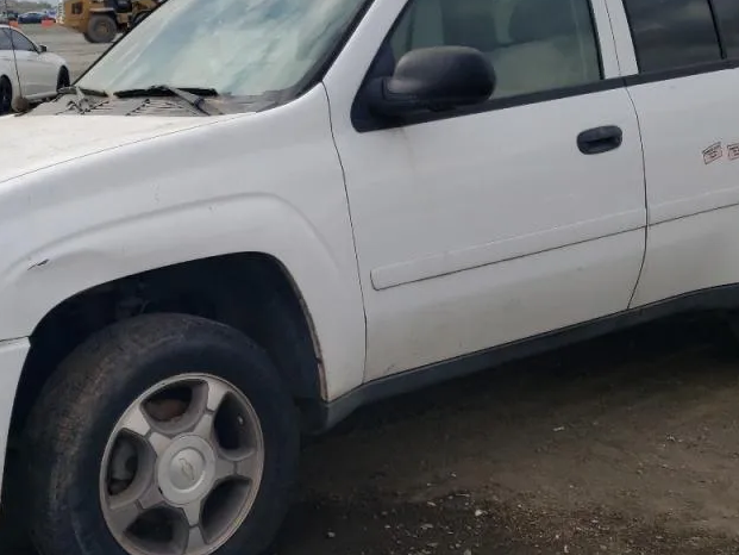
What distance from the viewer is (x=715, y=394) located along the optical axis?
475 centimetres

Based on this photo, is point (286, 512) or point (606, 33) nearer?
point (286, 512)

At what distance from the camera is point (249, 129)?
10.8 feet

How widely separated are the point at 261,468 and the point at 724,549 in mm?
1314

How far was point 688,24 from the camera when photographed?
442 centimetres

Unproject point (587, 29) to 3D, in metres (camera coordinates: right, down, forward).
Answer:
(0.72, -0.82, 4.10)

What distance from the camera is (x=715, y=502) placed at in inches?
150

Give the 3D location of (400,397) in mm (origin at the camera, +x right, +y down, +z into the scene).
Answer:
(117, 462, 4761)

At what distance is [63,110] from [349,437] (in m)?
1.53

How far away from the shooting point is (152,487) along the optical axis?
3.11 meters

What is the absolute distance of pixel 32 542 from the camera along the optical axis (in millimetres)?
3028

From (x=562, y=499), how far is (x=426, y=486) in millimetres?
425

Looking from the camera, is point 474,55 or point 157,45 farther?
point 157,45

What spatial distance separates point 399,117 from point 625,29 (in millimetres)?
1113

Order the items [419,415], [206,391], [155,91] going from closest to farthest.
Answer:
[206,391]
[155,91]
[419,415]

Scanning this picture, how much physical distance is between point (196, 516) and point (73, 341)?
574 millimetres

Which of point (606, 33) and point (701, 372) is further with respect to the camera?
point (701, 372)

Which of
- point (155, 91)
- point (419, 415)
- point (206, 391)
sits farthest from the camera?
point (419, 415)

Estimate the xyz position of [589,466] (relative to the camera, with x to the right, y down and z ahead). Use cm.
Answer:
(72, 62, 408)

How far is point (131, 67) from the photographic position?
421 cm

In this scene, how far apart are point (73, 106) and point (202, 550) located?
1678 millimetres

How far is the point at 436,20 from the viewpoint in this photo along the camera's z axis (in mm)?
3757

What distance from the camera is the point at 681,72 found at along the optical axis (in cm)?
430
